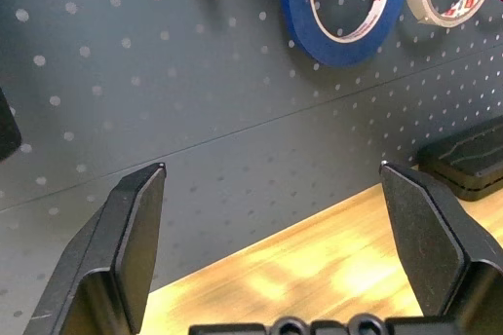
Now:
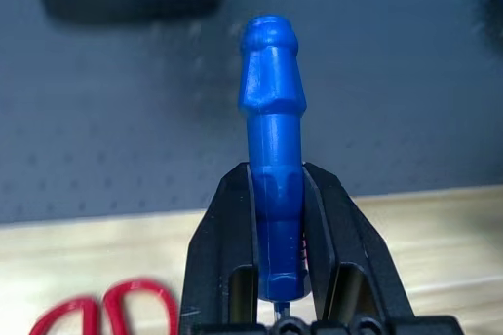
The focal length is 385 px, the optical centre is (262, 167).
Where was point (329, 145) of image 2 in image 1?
[215, 213]
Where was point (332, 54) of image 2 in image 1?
[188, 137]
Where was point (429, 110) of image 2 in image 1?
[289, 158]
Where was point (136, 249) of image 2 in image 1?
out of view
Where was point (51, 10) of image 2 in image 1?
out of view
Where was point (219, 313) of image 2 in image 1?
on the gripper
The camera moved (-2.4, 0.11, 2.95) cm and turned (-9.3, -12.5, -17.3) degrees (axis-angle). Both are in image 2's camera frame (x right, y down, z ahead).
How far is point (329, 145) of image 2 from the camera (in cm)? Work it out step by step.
Match in image 1: (215, 213)
Lens distortion: small
Corrected for the turn = (215, 213) rotated by (9.3, 12.5, 17.3) degrees = (296, 148)
Disparity in x = 296 - 329 = -33 px
Pixels from centre = 296 - 262 = 34 px
Depth = (focal length × move right - pixels from centre × move ahead) / disparity = (385 × (-2.4) - 34 × 2.95) / (-33) = (-924 - 100.3) / (-33) = -1024.3 / (-33) = 31.0 cm
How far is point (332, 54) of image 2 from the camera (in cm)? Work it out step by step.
Match in image 1: (188, 137)
Lens distortion: small
Corrected for the turn = (188, 137) rotated by (9.3, 12.5, 17.3) degrees = (293, 66)
Disparity in x = 293 - 332 = -39 px
Pixels from centre = 293 - 262 = 31 px
Depth = (focal length × move right - pixels from centre × move ahead) / disparity = (385 × (-2.4) - 31 × 2.95) / (-39) = (-924 - 91.45) / (-39) = -1015.45 / (-39) = 26.0 cm
